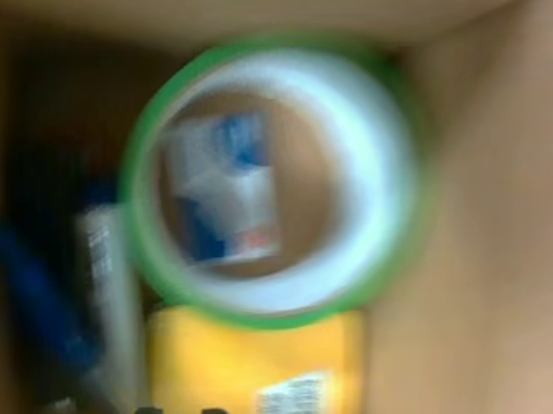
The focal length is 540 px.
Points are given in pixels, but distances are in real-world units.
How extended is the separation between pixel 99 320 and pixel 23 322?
25mm

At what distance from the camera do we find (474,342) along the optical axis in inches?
5.81

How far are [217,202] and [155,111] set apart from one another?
0.160 feet

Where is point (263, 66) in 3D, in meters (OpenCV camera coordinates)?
(-0.005, -0.043, 0.170)

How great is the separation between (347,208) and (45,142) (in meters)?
0.115

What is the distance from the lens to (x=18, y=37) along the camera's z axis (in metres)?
0.158

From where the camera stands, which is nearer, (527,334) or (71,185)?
(527,334)

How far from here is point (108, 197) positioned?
0.545 ft

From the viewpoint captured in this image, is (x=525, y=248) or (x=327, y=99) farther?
(x=327, y=99)

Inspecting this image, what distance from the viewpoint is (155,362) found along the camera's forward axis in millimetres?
196

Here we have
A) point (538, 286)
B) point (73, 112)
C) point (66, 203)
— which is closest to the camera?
point (538, 286)

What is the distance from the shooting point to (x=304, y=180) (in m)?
0.213

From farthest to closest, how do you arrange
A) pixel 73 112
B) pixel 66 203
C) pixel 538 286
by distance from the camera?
1. pixel 73 112
2. pixel 66 203
3. pixel 538 286

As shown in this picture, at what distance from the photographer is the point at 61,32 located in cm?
15.5

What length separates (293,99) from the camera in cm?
20.9

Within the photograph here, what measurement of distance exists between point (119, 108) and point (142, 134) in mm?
48

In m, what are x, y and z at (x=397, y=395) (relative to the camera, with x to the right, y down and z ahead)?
(0.040, 0.064, 0.188)

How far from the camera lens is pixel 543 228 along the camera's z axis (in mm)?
128

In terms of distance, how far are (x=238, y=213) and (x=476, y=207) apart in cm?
7.9

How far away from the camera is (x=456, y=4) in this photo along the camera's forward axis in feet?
0.441

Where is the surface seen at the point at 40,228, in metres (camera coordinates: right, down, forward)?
(-0.074, 0.007, 0.159)

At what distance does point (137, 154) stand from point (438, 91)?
9.0 centimetres

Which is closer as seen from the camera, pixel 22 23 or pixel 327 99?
pixel 22 23
